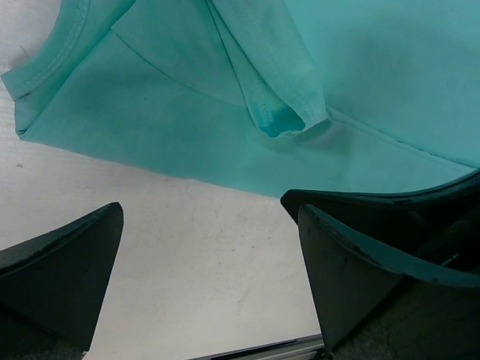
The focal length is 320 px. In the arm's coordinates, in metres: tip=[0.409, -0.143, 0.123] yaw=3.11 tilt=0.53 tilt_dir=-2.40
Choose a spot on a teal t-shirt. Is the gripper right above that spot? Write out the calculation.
Teal t-shirt: at (270, 86)
Where the gripper would land: (163, 132)
Error right in the image ≈ 0.077 m
Error up in the image ≈ 0.030 m
Image right, in the arm's axes = (cos(yaw), sin(yaw)) = (cos(3.11), sin(3.11)) = (-1.000, 0.032)
Image up, in the arm's axes = (-sin(yaw), cos(yaw)) = (-0.032, -1.000)
Move = error right × image right + error up × image up = 0.077 × (-1.000, 0.032) + 0.030 × (-0.032, -1.000) = (-0.078, -0.028) m
Target = tip + move = (0.409, -0.143) + (-0.078, -0.028) = (0.331, -0.171) m
Distance to move = √((-0.078)² + (-0.028)²) = 0.083 m
Lined up (within 0.02 m)? 0.083 ≥ 0.02, so no
